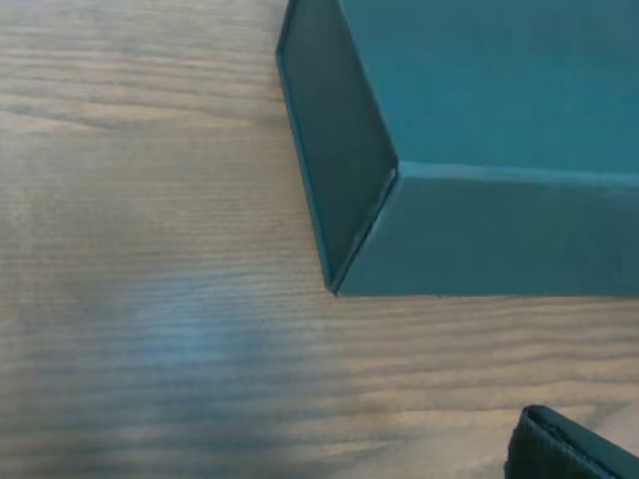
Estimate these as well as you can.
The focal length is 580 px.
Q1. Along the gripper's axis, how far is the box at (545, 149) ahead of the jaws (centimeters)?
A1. 13.8

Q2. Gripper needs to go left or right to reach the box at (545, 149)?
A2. right

